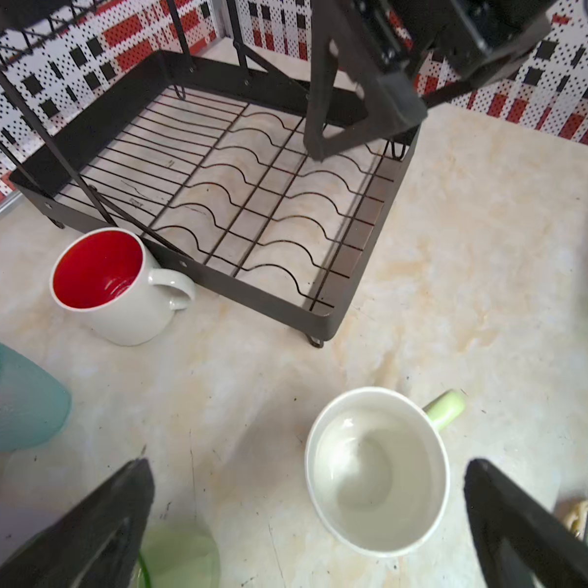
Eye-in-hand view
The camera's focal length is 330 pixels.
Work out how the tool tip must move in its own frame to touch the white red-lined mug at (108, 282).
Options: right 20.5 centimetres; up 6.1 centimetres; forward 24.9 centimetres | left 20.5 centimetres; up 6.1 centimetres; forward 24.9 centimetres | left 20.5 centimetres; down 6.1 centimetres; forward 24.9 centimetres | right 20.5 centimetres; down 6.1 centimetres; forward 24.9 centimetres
left 20.5 centimetres; down 6.1 centimetres; forward 24.9 centimetres
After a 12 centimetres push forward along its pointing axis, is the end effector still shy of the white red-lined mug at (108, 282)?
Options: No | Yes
Yes
